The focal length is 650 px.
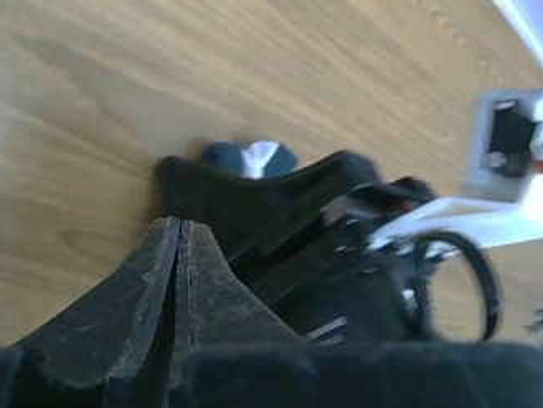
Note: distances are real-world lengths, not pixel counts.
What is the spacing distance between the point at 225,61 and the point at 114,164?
89mm

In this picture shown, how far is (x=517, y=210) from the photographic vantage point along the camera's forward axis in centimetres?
21.3

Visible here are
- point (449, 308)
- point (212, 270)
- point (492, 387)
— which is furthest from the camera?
point (449, 308)

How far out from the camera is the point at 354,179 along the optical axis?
0.226 meters

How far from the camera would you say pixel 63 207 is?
0.282 metres

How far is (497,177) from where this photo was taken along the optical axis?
21.6 cm

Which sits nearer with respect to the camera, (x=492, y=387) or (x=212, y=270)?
(x=492, y=387)

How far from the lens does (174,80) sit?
12.65 inches

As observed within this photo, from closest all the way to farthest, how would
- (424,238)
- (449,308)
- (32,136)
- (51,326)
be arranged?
1. (51,326)
2. (424,238)
3. (32,136)
4. (449,308)

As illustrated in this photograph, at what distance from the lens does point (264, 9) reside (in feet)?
1.197

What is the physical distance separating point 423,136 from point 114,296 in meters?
0.456

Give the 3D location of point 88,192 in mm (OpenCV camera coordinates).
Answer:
(-84, -5, 291)

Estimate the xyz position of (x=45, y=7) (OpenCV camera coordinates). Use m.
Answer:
(-0.096, -0.083, 0.262)

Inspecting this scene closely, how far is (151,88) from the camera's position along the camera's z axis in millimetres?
311

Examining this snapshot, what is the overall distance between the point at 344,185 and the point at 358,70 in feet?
0.773

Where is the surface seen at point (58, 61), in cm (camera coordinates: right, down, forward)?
(-9.3, -6.2, 27.0)

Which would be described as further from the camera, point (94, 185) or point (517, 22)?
point (517, 22)

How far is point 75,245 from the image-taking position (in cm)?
29.0

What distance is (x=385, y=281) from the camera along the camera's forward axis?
242 millimetres

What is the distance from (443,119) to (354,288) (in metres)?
0.343

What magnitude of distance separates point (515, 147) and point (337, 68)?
22.8 cm

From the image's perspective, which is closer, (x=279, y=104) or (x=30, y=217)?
(x=30, y=217)
